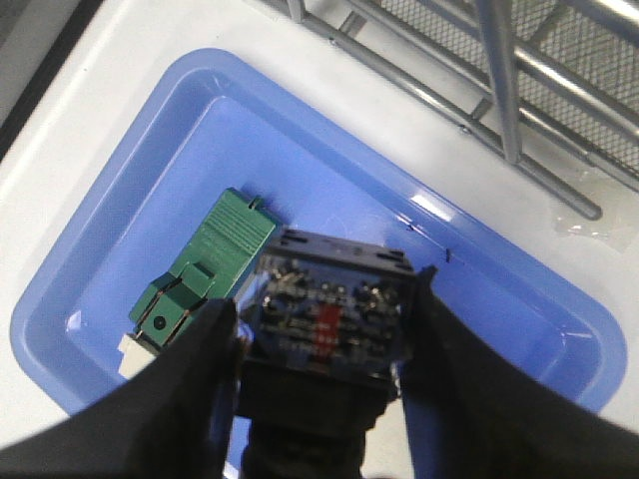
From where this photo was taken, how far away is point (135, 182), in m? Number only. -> 0.337
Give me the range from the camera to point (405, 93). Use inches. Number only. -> 12.6
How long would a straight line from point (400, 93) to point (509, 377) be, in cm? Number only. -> 26.3
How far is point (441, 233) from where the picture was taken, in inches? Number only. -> 11.5
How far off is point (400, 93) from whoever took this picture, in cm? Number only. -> 32.1
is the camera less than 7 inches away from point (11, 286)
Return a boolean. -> False
